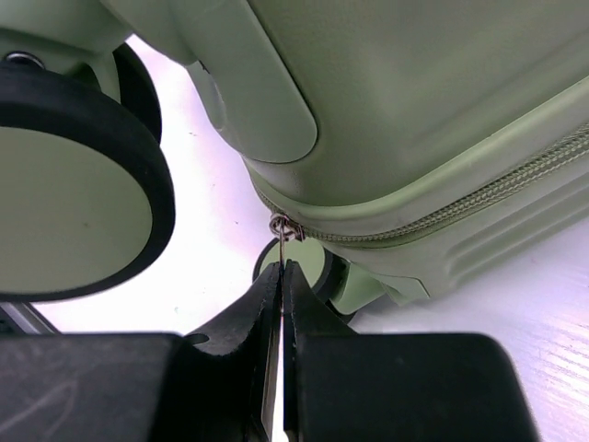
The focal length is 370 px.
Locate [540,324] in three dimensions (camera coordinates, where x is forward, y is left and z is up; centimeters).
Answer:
(18.2, -12.4, -5.4)

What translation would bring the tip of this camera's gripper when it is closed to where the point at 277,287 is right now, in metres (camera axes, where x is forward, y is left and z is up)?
(-0.032, -0.001, -0.003)

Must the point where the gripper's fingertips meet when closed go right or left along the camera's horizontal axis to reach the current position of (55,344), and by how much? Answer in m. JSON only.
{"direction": "left", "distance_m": 0.018}

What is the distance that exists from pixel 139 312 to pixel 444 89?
0.292 meters

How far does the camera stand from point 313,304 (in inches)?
3.99

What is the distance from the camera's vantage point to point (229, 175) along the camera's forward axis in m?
0.334

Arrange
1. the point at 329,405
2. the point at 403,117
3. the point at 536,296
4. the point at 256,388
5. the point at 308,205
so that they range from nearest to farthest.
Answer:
the point at 329,405 < the point at 256,388 < the point at 403,117 < the point at 308,205 < the point at 536,296

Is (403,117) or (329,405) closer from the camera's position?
(329,405)

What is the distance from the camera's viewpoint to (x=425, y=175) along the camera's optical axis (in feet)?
0.327

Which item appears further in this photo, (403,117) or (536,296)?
(536,296)

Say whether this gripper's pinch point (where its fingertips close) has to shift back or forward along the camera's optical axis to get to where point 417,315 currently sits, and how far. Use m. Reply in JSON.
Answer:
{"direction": "forward", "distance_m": 0.060}

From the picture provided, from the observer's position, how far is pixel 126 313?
0.310 m

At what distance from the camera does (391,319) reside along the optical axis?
215 mm

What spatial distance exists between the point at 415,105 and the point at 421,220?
3.8 centimetres

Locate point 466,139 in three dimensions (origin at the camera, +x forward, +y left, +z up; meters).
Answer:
(0.096, -0.045, 0.020)

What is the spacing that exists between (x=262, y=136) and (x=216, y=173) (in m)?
0.259

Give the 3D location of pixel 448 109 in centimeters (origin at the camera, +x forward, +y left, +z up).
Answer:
(9.0, -3.8, 2.6)

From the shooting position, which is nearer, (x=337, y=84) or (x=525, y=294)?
(x=337, y=84)

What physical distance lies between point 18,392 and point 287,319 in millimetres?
63

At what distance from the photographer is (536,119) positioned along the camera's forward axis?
96mm

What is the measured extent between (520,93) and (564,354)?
143 mm

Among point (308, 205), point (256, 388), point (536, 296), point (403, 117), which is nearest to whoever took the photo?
point (256, 388)

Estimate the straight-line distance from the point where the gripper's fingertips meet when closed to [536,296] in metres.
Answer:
0.138

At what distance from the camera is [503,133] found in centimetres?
9.7

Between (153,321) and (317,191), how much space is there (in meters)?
0.239

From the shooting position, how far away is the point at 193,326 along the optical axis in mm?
274

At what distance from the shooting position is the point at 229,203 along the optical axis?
31.7 cm
